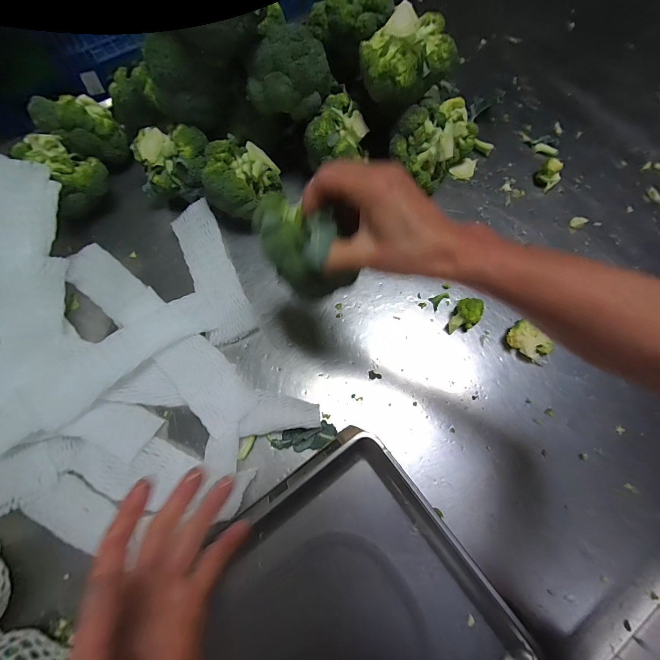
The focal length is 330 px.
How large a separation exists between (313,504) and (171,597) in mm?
139

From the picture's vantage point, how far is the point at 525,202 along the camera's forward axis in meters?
0.577

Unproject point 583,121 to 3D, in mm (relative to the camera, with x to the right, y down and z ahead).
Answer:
(496, -408, 645)

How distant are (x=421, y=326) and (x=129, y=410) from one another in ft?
1.390

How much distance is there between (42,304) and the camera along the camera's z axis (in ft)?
1.440

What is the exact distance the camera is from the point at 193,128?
0.496 m

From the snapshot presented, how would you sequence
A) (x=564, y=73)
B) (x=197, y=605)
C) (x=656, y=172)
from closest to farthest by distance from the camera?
(x=197, y=605) < (x=656, y=172) < (x=564, y=73)

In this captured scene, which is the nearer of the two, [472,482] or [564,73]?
[472,482]

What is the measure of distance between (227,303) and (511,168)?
22.05 inches

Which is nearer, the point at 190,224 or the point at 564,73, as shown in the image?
the point at 190,224

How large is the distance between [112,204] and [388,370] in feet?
1.831

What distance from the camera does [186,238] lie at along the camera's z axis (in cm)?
53.6

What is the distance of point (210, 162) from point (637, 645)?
81.1 centimetres

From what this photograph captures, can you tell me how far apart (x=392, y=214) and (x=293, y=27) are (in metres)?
0.379

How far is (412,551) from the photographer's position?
312 millimetres

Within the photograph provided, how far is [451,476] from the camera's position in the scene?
42.9cm

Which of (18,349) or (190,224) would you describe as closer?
(18,349)

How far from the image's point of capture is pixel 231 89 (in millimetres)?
487

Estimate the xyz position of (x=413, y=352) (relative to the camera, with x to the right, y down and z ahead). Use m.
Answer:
(0.125, 0.033, 0.492)

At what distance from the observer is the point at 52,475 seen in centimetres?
40.7

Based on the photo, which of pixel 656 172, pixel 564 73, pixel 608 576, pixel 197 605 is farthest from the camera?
pixel 564 73

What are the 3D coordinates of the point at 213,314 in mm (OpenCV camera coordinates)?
(-174, -23, 490)

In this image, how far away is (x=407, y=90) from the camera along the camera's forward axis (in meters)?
0.461
